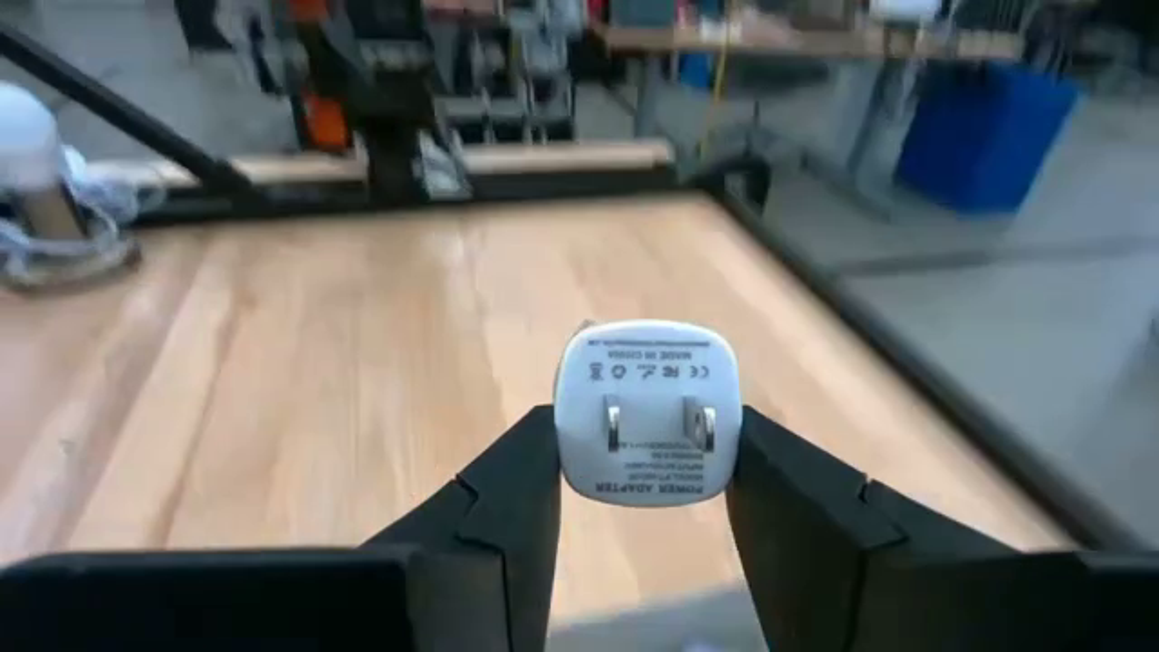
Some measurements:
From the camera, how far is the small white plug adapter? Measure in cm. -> 9.4 cm
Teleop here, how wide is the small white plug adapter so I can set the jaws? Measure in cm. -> 3.0 cm
